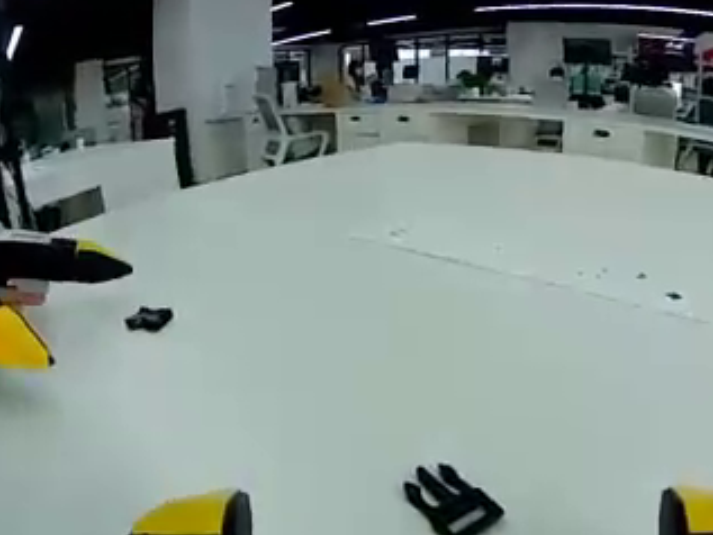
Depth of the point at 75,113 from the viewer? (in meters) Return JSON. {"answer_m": 4.654}
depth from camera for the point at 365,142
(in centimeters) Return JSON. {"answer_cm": 301.9}
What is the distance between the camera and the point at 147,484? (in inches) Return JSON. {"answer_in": 6.1}
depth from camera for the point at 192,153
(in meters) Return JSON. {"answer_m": 4.483}
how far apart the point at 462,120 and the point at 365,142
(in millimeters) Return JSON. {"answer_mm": 642}
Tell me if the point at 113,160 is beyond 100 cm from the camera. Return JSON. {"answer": true}
